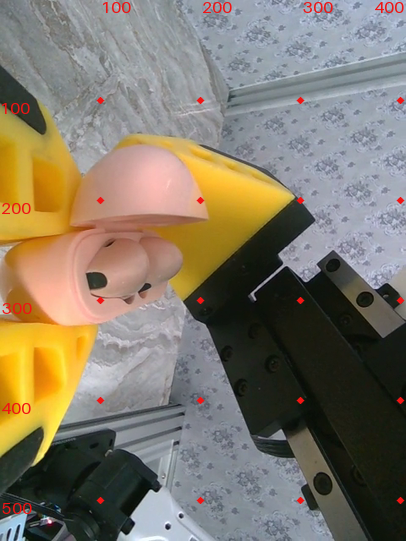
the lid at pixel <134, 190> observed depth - 2.5 in
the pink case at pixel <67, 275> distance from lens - 2.5 in
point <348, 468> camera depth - 3.9 in
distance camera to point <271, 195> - 4.4 in
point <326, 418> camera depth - 4.2 in
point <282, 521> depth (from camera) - 22.6 in
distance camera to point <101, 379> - 19.6 in
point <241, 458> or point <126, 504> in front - point <126, 504>
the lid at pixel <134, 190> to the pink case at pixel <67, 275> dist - 0.8 in
